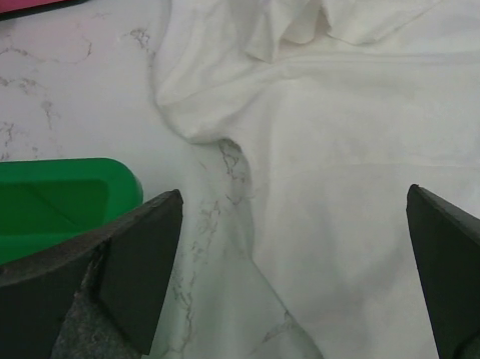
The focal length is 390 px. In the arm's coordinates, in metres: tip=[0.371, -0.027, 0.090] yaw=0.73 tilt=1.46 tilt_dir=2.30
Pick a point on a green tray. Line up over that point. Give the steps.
Green tray: at (35, 204)
Where the gripper would land: (298, 261)
Error right in the image ~ -0.126 m
Error up in the image ~ 0.016 m
Image right, in the arm's axes = (cos(yaw), sin(yaw)) = (cos(0.73), sin(0.73)) = (0.745, 0.667)
Image up, in the arm's axes = (-sin(yaw), cos(yaw)) = (-0.667, 0.745)
Move = error right * image right + error up * image up = -0.126 * (0.745, 0.667) + 0.016 * (-0.667, 0.745) = (-0.105, -0.072) m
Target = tip + move = (0.371, -0.027) + (-0.105, -0.072) = (0.266, -0.099) m
Length of the move = sqrt((-0.105)**2 + (-0.072)**2) = 0.127 m
Lined up before the move (within 0.02 m)? 0.127 >= 0.02, so no
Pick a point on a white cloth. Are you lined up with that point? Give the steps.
White cloth: at (429, 48)
Where the gripper would land: (298, 261)
Error right in the image ~ 0.099 m
Error up in the image ~ 0.157 m
Image right, in the arm's axes = (cos(yaw), sin(yaw)) = (cos(0.73), sin(0.73)) = (0.745, 0.667)
Image up, in the arm's axes = (-sin(yaw), cos(yaw)) = (-0.667, 0.745)
Move = error right * image right + error up * image up = 0.099 * (0.745, 0.667) + 0.157 * (-0.667, 0.745) = (-0.031, 0.183) m
Target = tip + move = (0.371, -0.027) + (-0.031, 0.183) = (0.340, 0.156) m
Length of the move = sqrt((-0.031)**2 + 0.183**2) = 0.186 m
Lined up (within 0.02 m)? 0.186 >= 0.02, so no
